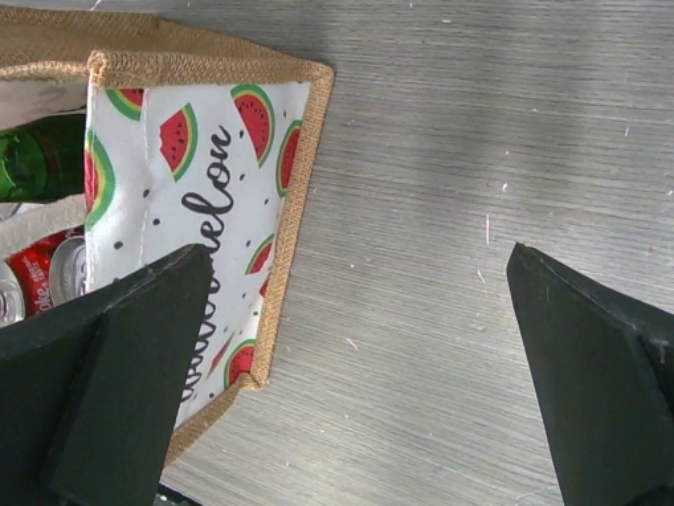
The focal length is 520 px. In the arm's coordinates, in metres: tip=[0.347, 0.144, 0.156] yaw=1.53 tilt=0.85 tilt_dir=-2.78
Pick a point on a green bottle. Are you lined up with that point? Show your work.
Green bottle: pixel (21, 164)
Where the gripper would land if lowered vertically: (469, 200)
Gap right in the image ~ -0.134 m
Gap up in the image ~ 0.025 m
Image right, in the arm's axes = (cos(yaw), sin(yaw)) = (cos(1.53), sin(1.53)) = (0.041, 0.999)
Image up, in the arm's axes = (-sin(yaw), cos(yaw)) = (-0.999, 0.041)
Move = gap right * image right + gap up * image up = -0.134 * (0.041, 0.999) + 0.025 * (-0.999, 0.041) = (-0.030, -0.133) m
New position = tip + move = (0.347, 0.144) + (-0.030, -0.133) = (0.317, 0.011) m
Length of the move = sqrt((-0.030)**2 + (-0.133)**2) = 0.136 m
Lined up (within 0.02 m)? 0.136 >= 0.02, so no
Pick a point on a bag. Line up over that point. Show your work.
Bag: pixel (200, 188)
Where the gripper would land if lowered vertically: (469, 200)
Gap right in the image ~ -0.101 m
Gap up in the image ~ 0.011 m
Image right, in the arm's axes = (cos(yaw), sin(yaw)) = (cos(1.53), sin(1.53)) = (0.041, 0.999)
Image up, in the arm's axes = (-sin(yaw), cos(yaw)) = (-0.999, 0.041)
Move = gap right * image right + gap up * image up = -0.101 * (0.041, 0.999) + 0.011 * (-0.999, 0.041) = (-0.015, -0.100) m
New position = tip + move = (0.347, 0.144) + (-0.015, -0.100) = (0.332, 0.044) m
Length of the move = sqrt((-0.015)**2 + (-0.100)**2) = 0.101 m
Already lined up (within 0.02 m)? 0.101 >= 0.02, so no
